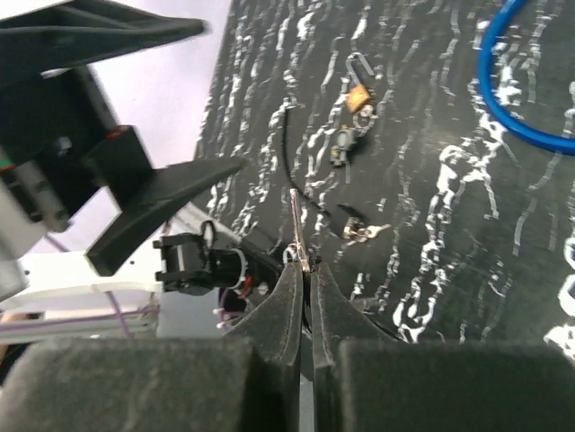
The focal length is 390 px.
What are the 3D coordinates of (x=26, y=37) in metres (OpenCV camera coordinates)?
(-0.124, -0.085, 0.193)

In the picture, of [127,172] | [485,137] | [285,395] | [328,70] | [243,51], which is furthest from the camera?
[243,51]

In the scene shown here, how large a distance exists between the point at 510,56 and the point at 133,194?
363 mm

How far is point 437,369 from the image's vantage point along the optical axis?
0.105 ft

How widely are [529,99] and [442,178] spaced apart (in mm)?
108

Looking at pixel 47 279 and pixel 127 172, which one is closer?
pixel 127 172

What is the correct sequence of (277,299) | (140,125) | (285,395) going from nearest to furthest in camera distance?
(285,395) < (277,299) < (140,125)

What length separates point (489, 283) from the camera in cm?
35.4

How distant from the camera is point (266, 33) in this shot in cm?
68.5

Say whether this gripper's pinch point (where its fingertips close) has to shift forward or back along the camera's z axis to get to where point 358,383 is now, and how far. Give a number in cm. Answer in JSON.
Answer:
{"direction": "back", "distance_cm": 11.2}

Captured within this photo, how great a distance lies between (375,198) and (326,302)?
0.381 meters

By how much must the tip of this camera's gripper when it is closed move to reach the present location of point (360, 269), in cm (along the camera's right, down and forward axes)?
(8.2, 4.5, 32.3)

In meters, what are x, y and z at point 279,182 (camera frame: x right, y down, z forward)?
(-0.011, -0.052, 0.611)

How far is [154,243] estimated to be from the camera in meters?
0.555

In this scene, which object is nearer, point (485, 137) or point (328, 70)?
point (485, 137)

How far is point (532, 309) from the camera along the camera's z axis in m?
0.324

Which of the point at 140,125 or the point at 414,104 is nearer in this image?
the point at 414,104

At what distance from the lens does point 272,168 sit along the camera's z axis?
62.8cm

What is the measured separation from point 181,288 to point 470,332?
381 mm

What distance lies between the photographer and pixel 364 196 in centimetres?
48.1

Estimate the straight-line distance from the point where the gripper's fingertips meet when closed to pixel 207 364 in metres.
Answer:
0.117

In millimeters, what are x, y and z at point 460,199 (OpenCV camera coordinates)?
(176, -17, 385)

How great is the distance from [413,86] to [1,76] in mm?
386

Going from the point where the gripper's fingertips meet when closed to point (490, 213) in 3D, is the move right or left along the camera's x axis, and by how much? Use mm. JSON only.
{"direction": "right", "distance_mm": 187}

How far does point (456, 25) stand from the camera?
0.409 metres

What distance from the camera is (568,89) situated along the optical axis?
321 millimetres

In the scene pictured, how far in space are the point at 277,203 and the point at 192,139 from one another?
1.104 feet
